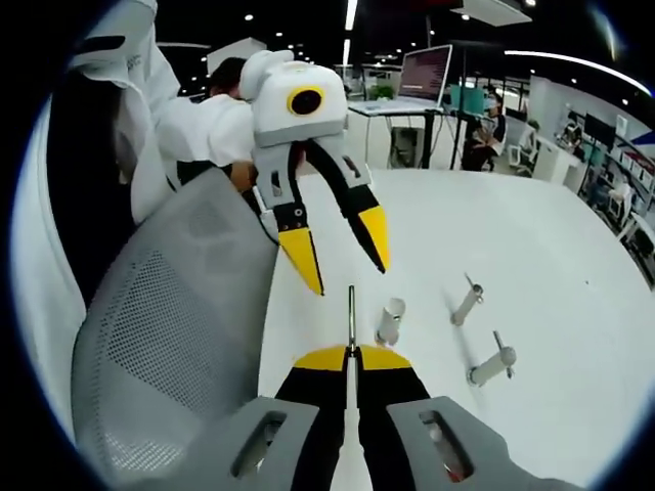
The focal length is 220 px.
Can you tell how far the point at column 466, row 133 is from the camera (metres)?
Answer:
~1.847 m.
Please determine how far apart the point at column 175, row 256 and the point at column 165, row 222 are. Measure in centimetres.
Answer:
~4.1 cm.
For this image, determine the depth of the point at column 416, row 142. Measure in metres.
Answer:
~2.194 m.
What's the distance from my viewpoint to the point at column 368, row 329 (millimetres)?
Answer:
~231 mm.
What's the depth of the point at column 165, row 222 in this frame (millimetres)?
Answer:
~183 mm.
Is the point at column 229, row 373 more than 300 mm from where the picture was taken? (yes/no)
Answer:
No.
